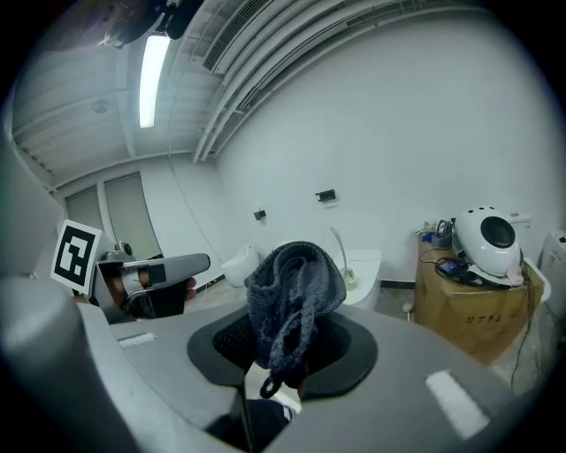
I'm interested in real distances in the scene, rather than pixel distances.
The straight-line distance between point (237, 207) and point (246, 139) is 129 centimeters.
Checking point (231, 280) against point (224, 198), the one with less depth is point (231, 280).
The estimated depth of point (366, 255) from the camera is 107 centimeters.
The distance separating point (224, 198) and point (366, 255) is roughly 285 centimeters.
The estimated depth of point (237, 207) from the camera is 259 centimeters.
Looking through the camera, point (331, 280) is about 9 centimeters away.
